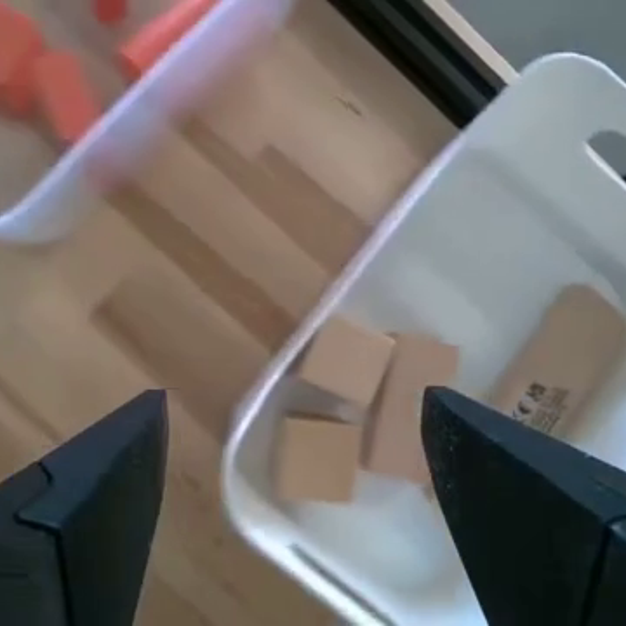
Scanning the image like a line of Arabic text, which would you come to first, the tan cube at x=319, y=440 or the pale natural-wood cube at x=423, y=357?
the pale natural-wood cube
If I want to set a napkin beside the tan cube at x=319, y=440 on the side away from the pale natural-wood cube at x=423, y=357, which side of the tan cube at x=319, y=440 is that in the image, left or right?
left
